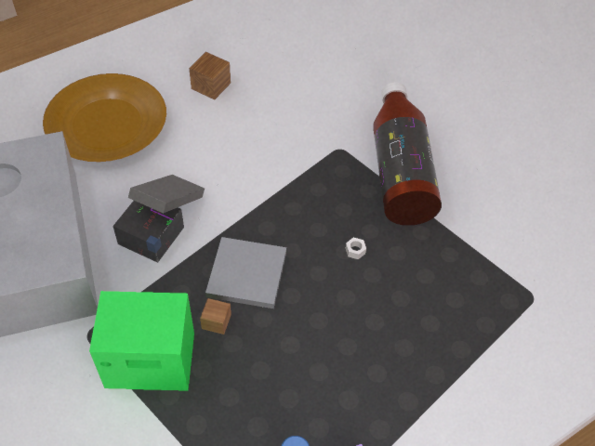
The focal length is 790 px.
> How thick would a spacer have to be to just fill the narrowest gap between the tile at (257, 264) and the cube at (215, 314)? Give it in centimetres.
1.4 centimeters.
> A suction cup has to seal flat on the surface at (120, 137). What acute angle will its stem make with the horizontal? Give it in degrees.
89°.
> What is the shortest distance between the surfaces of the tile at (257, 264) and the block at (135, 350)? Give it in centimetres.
4.3 centimeters.
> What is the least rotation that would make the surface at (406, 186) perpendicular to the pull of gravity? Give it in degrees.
19°.
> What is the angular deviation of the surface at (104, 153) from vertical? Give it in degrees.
68°.
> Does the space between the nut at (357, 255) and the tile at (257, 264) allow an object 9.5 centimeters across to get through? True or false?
False.
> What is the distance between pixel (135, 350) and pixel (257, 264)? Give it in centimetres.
18.2 centimeters.
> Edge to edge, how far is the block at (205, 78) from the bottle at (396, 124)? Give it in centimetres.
18.9 centimeters.
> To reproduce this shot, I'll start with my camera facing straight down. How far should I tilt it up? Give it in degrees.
36°.
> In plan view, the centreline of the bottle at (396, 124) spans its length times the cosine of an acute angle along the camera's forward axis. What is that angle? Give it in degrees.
5°.
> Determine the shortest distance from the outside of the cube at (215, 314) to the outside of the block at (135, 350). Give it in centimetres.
0.8 centimeters.
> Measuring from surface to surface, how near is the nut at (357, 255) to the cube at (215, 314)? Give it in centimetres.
14.1 centimeters.
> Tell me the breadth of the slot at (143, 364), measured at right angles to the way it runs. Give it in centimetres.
1.6 centimeters.
